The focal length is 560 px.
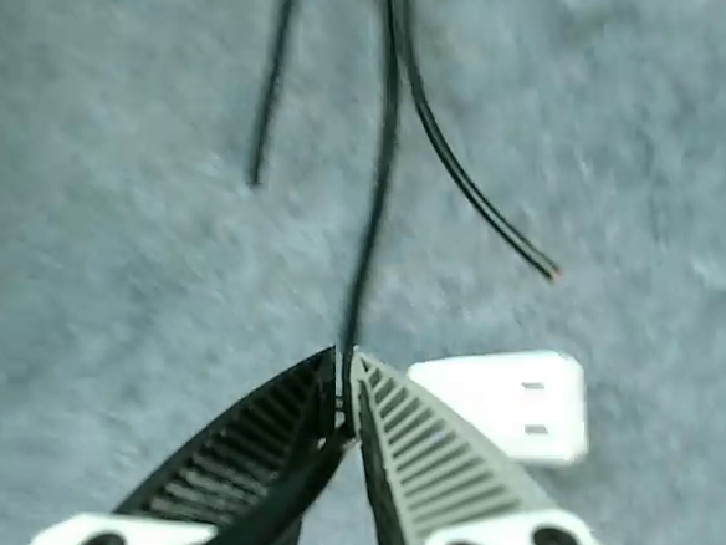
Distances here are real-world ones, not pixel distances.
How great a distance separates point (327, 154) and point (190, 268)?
0.059m

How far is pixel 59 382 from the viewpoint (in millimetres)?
205

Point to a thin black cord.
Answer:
[372, 222]

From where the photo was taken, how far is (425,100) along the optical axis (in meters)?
0.165

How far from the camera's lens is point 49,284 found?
0.195 meters

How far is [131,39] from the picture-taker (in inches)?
6.66

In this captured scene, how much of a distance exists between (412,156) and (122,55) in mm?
93

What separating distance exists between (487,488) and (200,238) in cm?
12.8

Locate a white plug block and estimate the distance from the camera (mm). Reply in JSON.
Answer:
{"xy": [515, 408], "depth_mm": 165}

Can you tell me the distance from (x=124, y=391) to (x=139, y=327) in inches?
1.02

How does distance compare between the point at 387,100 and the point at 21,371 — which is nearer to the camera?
the point at 387,100

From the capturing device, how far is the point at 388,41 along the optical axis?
16.1 centimetres

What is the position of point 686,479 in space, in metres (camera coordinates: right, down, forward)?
(0.109, 0.070, 0.192)

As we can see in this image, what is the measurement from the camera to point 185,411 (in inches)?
7.92

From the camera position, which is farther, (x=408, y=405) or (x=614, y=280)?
(x=614, y=280)

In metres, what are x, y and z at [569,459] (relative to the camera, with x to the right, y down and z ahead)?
(0.060, 0.054, 0.165)

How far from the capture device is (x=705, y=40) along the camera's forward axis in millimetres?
152

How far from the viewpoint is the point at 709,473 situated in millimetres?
191
